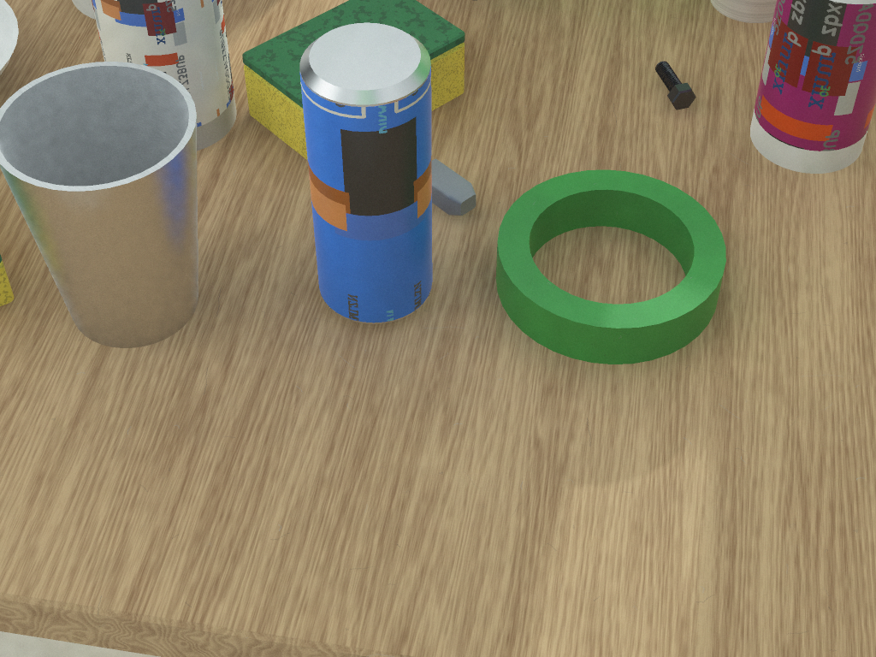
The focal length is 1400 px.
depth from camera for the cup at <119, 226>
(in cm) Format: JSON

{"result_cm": 56.8}

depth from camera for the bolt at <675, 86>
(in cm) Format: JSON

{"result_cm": 74.5}

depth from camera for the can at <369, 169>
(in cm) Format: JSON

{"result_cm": 57.1}

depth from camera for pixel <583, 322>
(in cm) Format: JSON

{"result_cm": 61.3}

